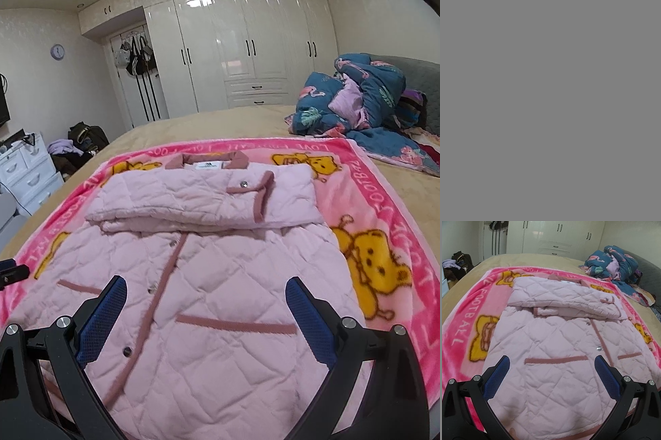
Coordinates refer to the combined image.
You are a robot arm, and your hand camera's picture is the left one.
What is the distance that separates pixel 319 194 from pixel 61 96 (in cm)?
277.0

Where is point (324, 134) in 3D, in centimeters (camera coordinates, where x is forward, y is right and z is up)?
(76.0, 45.2, 36.5)

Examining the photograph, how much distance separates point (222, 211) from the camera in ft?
1.149

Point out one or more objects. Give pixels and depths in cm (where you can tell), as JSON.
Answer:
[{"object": "tan bed", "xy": [207, 125], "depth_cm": 119.4}, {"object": "blanket", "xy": [411, 270]}]

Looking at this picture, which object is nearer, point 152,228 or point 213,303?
point 213,303

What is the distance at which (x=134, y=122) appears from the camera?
312.2 cm

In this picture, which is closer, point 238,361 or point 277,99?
point 238,361

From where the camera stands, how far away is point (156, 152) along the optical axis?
2.604 feet

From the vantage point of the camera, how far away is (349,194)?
43.1 centimetres

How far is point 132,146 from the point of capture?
107.7 centimetres

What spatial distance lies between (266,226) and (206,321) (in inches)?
7.40

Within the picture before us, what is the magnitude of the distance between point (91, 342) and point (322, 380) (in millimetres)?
206

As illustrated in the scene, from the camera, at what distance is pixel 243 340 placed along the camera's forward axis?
20.0 cm

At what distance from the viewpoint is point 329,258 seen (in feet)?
0.894

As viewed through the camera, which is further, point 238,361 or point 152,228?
point 152,228

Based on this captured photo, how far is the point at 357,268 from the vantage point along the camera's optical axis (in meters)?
0.278

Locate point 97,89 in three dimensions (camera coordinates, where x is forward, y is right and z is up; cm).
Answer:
(224.4, -179.8, 198.0)

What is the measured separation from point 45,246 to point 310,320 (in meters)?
0.626
